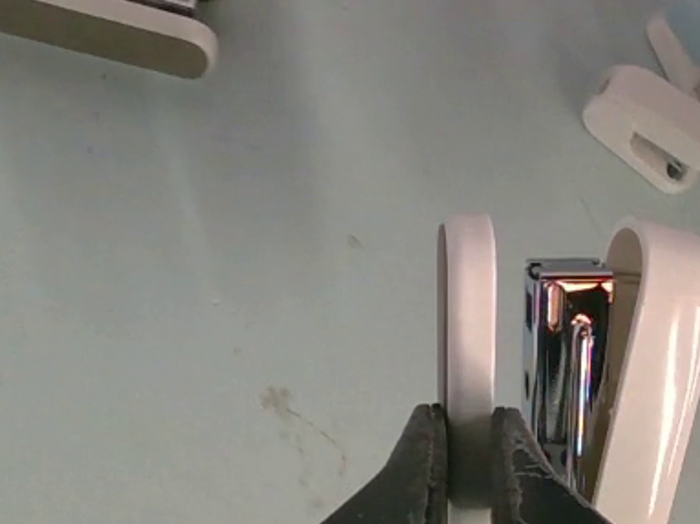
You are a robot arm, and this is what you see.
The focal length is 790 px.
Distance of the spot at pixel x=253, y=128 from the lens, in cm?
~32.7 cm
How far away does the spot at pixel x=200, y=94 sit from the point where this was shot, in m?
~0.326 m
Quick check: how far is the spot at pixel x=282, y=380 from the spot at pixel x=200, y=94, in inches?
~4.6 in
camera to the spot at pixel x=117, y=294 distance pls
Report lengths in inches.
~11.6 in
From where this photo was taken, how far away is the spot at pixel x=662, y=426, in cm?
~13.4 cm
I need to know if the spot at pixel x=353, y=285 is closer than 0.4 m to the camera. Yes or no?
yes
